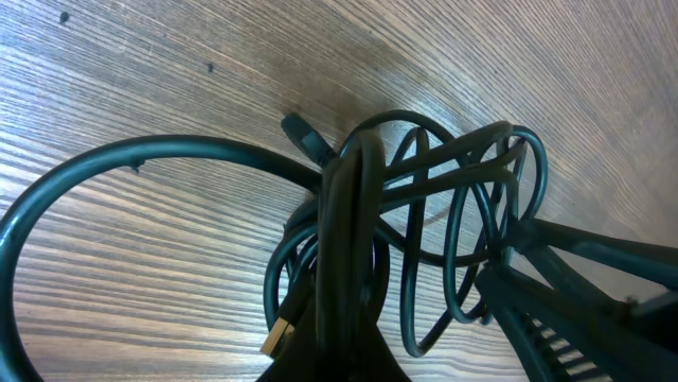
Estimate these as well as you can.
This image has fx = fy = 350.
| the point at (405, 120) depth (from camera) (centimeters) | 21.7 |
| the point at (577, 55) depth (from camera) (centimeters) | 25.0 |
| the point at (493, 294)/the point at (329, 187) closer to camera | point at (329, 187) |
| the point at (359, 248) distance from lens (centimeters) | 7.0 |
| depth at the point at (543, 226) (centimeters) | 15.2 |
